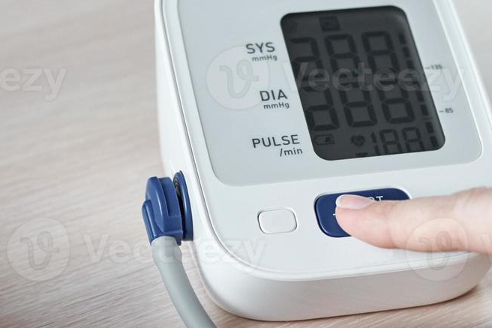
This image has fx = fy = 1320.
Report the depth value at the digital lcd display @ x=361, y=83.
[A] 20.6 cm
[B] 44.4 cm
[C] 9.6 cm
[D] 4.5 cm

B

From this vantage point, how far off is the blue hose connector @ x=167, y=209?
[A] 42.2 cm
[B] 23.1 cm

A

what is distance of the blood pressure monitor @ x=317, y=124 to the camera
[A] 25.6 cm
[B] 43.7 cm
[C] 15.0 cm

B

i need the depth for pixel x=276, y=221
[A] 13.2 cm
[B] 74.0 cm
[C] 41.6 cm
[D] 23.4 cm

C

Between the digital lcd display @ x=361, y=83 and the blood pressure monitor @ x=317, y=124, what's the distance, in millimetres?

22 mm

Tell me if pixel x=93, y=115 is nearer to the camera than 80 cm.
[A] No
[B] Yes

B

